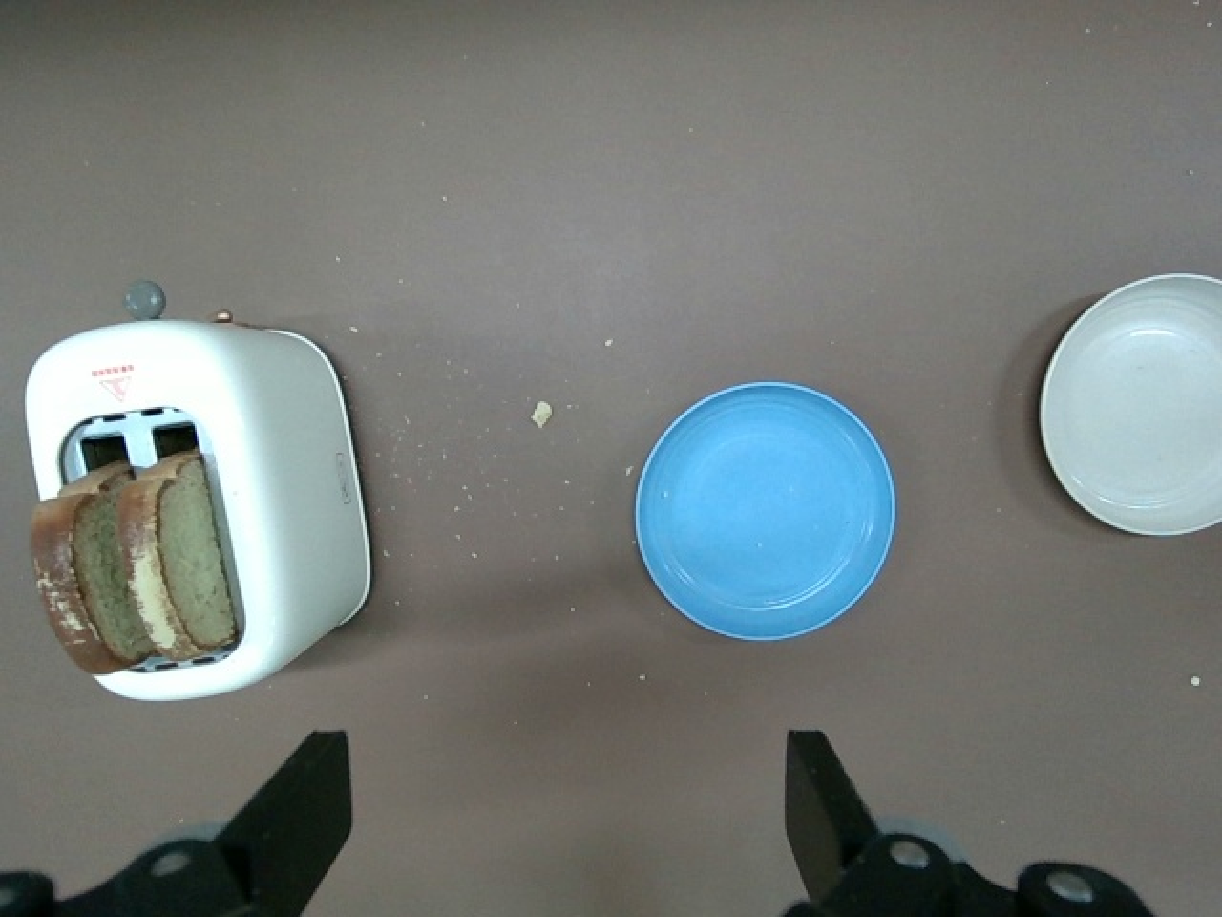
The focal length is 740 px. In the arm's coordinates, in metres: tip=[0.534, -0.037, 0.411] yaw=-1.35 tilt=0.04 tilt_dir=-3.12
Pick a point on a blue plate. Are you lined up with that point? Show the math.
Blue plate: at (764, 509)
Where the gripper would land: (608, 479)
Offset right in the picture ≈ 0.123 m
Offset up in the picture ≈ -0.024 m
Picture right, in the arm's axes = (cos(yaw), sin(yaw)) = (cos(-1.35), sin(-1.35)) = (0.219, -0.976)
Picture up, in the arm's axes = (-sin(yaw), cos(yaw)) = (0.976, 0.219)
Move = offset right × picture right + offset up × picture up = 0.123 × (0.219, -0.976) + (-0.024) × (0.976, 0.219) = (0.004, -0.125) m
Goal = tip + move = (0.534, -0.037) + (0.004, -0.125) = (0.538, -0.162) m
Distance to move = √(0.004² + (-0.125)²) = 0.125 m
Lined up (within 0.02 m)? 0.125 ≥ 0.02, so no
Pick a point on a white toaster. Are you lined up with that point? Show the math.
White toaster: at (285, 497)
Where the gripper would land: (608, 479)
Offset right in the picture ≈ -0.191 m
Offset up in the picture ≈ 0.012 m (as if seen from straight overhead; perspective puts the point's pixel below the landing spot)
Picture right, in the arm's axes = (cos(yaw), sin(yaw)) = (cos(-1.35), sin(-1.35)) = (0.219, -0.976)
Picture up, in the arm's axes = (-sin(yaw), cos(yaw)) = (0.976, 0.219)
Move = offset right × picture right + offset up × picture up = -0.191 × (0.219, -0.976) + 0.012 × (0.976, 0.219) = (-0.030, 0.189) m
Goal = tip + move = (0.534, -0.037) + (-0.030, 0.189) = (0.504, 0.152) m
Distance to move = √((-0.030)² + 0.189²) = 0.191 m
Lined up (within 0.02 m)? 0.191 ≥ 0.02, so no
